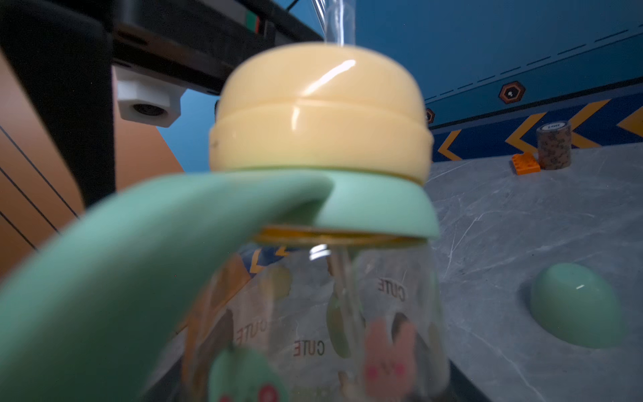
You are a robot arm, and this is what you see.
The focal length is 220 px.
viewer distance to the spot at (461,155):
642mm
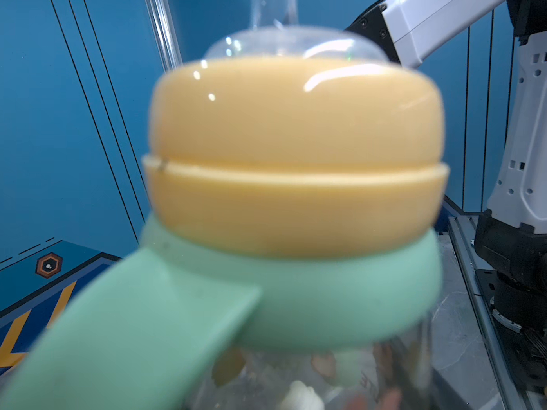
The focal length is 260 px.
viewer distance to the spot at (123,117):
681mm
